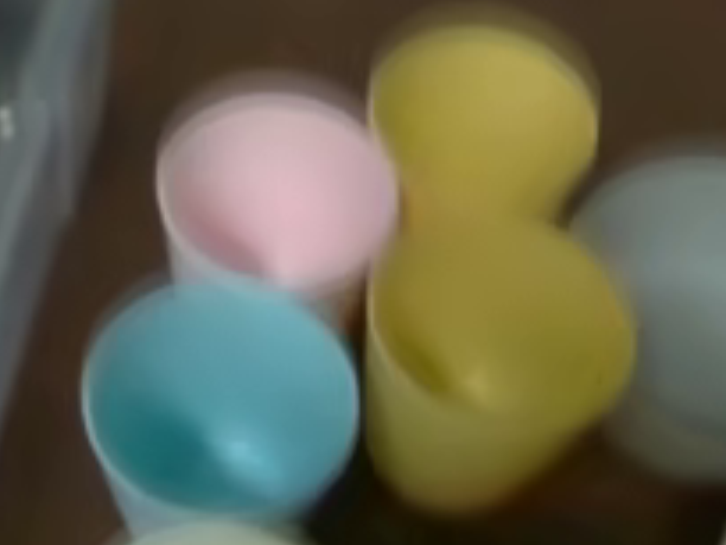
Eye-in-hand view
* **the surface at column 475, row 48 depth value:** 420 millimetres
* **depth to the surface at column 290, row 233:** 401 millimetres
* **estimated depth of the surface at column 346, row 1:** 540 millimetres
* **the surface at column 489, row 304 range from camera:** 384 millimetres
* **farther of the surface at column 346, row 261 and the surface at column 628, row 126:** The surface at column 628, row 126
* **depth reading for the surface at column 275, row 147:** 395 millimetres
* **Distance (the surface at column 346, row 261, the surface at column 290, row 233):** 40 millimetres
